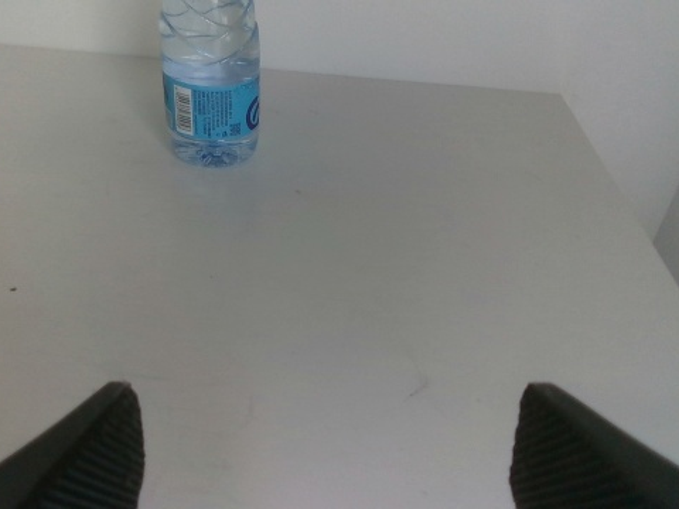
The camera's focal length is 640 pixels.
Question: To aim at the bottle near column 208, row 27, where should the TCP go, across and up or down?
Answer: 2 inches to the left; 3 inches up.

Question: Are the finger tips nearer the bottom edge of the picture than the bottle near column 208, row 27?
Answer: Yes.

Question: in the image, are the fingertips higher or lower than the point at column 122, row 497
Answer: Higher.

